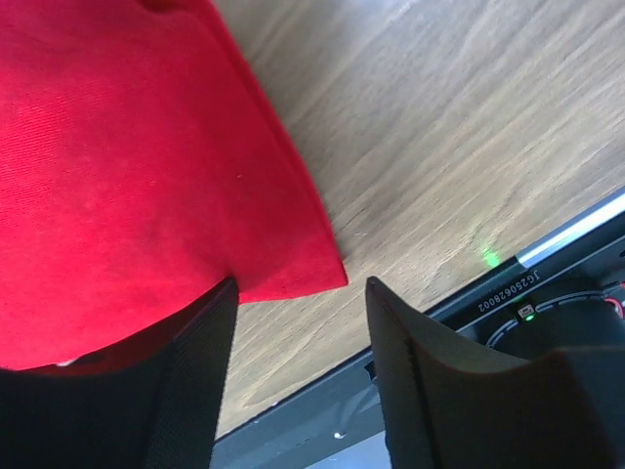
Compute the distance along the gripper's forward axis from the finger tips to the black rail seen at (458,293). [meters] The remaining forward travel before the fingers are even with the black rail seen at (458,293) is 0.021 meters.
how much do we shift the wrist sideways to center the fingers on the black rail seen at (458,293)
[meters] In the left-right direction, the black rail seen at (458,293) is displaced from the claw by 0.079 meters to the right.
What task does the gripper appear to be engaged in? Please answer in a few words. Grasping a red cloth
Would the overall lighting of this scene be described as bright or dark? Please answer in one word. Bright
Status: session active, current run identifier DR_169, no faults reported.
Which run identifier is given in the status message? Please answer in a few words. DR_169
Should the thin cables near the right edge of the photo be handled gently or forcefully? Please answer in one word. Gently
